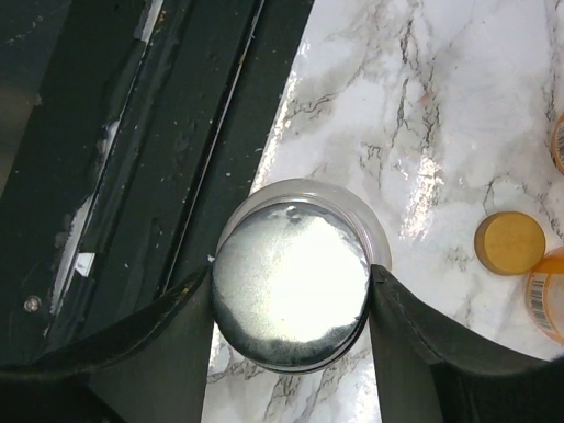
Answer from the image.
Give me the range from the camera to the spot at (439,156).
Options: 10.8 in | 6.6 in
10.8 in

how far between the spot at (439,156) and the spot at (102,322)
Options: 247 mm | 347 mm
247 mm

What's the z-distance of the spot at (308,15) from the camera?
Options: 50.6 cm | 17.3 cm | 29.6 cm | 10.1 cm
29.6 cm

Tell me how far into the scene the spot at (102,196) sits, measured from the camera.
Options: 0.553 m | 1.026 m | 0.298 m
0.298 m

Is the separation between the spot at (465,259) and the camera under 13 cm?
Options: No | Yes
No

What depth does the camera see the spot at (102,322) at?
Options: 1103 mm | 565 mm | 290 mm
290 mm

